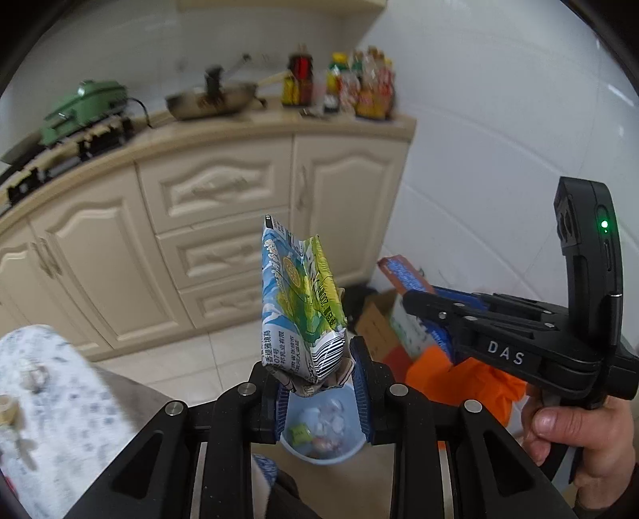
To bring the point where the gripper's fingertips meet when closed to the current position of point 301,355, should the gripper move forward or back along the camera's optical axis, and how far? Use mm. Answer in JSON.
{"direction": "back", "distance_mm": 48}

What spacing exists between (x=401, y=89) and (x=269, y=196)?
0.540 metres

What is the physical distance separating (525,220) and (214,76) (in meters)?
0.846

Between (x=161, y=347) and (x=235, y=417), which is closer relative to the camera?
(x=235, y=417)

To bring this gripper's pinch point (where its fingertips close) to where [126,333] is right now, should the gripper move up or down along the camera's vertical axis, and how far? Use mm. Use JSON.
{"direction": "down", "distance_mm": 189}

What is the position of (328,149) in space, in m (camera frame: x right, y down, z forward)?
(0.020, -0.292, 0.555)

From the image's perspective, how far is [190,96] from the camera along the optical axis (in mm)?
507

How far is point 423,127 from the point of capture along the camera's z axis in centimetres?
60.3

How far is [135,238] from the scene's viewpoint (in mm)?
497

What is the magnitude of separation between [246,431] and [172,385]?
1.008 metres

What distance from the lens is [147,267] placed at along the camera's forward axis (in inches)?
22.34

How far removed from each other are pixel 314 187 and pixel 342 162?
0.312 feet

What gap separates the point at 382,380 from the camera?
3.26 inches

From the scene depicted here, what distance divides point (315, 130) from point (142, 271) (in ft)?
1.876

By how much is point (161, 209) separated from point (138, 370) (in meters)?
0.758

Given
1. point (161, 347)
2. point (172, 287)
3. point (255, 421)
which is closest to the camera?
point (255, 421)

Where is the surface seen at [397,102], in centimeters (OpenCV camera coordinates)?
(24.5, -54.0, 64.8)

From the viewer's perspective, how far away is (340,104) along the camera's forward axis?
688 mm

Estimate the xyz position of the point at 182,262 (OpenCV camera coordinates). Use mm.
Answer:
(-372, -25, 611)

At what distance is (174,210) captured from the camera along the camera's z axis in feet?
1.651

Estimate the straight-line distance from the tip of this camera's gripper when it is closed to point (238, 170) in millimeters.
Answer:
491

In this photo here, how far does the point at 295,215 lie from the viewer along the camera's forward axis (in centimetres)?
66.2

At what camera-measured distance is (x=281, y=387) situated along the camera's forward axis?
82mm

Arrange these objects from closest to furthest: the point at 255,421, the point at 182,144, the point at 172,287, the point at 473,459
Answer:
the point at 473,459, the point at 255,421, the point at 182,144, the point at 172,287

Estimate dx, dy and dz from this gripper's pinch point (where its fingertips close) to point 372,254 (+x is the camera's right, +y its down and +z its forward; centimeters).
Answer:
(19.4, -9.7, 79.0)

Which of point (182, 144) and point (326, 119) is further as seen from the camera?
point (326, 119)
